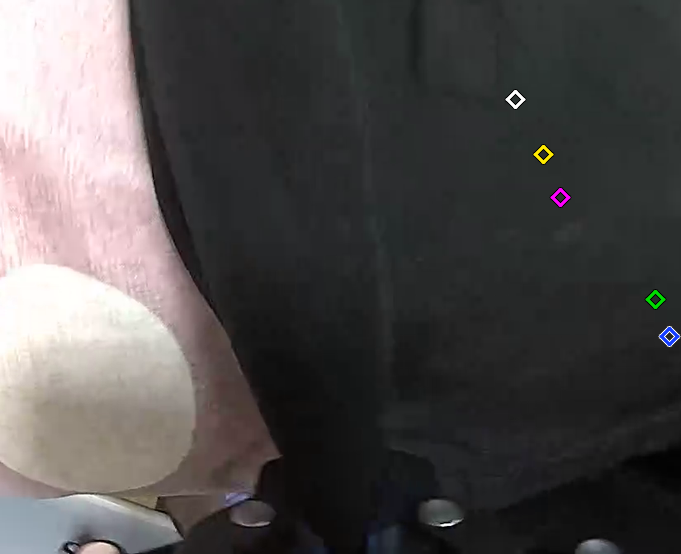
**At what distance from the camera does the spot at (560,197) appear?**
Maybe 11.5cm.

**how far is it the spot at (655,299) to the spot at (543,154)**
Somewhere around 5.5cm.

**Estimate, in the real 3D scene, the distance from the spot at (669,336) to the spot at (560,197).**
I'd say 5.9cm.

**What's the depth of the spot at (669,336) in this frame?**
I'd estimate 12.7cm.

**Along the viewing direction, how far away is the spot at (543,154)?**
11.4cm, roughly.

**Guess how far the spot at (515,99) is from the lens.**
Estimated at 11.1cm.

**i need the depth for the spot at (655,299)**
The camera is 12.4cm from the spot at (655,299).

